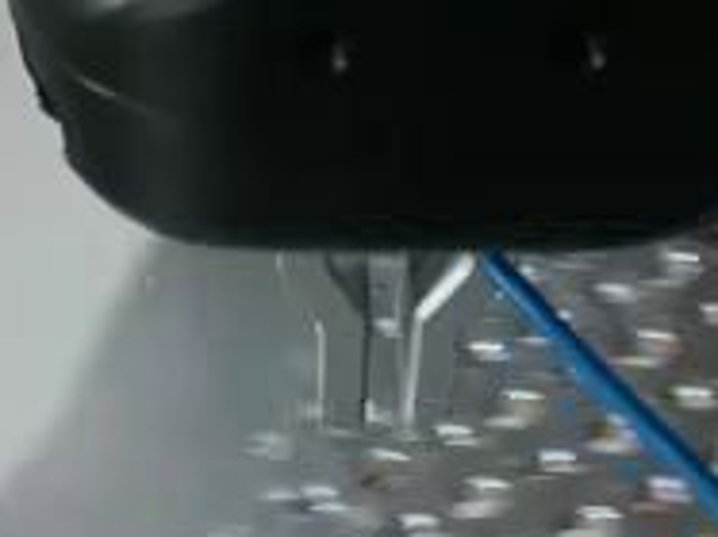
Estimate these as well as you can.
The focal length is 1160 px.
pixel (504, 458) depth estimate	8.7 inches
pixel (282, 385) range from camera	9.4 inches
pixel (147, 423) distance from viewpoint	9.3 inches
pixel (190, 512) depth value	8.8 inches
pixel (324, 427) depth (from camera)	9.1 inches
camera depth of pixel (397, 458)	8.8 inches
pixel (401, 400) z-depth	9.1 inches
